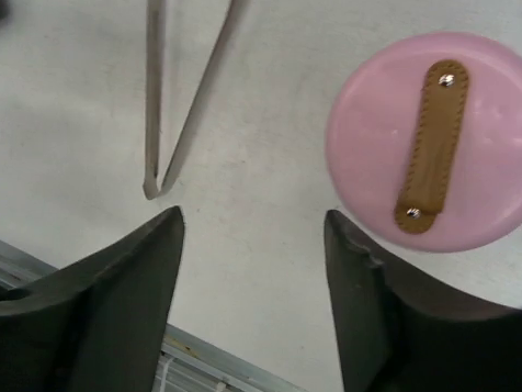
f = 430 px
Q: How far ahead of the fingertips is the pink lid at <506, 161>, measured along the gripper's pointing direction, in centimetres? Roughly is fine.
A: 4 centimetres
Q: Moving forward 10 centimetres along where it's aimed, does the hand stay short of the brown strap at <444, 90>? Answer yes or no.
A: no
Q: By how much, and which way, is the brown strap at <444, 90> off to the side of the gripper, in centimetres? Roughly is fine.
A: right by 8 centimetres
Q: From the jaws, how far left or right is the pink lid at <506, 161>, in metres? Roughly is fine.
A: right by 0.11 metres
